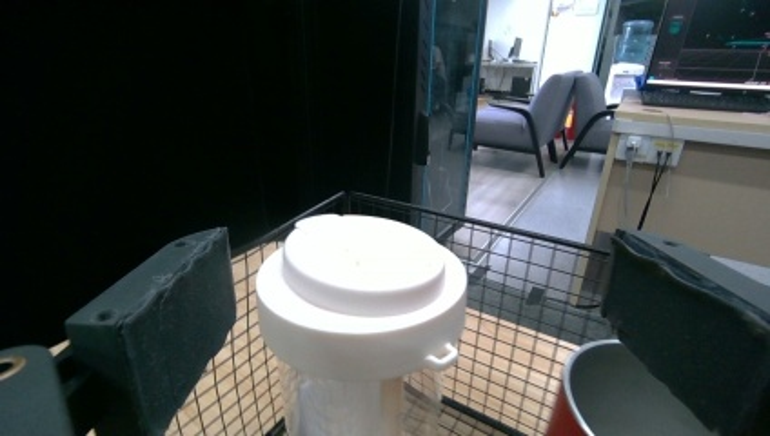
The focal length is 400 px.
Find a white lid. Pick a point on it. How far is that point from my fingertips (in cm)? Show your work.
Where the fingertips would meet: pixel (415, 240), depth ≈ 11.2 cm
White lid: pixel (362, 282), depth ≈ 13.4 cm
Ahead = object depth - fingertip depth = 13.4 - 11.2 = 2.2 cm
Right of the fingertips ≈ -1.6 cm
Down from the fingertips ≈ 1.5 cm
Total distance = sqrt(ahead^2 + right^2 + down^2) = sqrt(2.2^2 + (-1.6)^2 + 1.5^2) = 3.1 cm
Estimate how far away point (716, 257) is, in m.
1.240
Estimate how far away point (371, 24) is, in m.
1.214
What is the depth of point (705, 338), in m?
0.066
